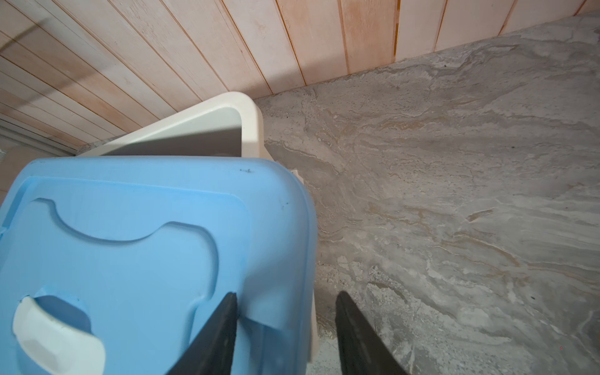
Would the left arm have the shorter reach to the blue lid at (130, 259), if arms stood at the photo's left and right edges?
yes
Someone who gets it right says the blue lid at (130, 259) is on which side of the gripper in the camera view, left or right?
left
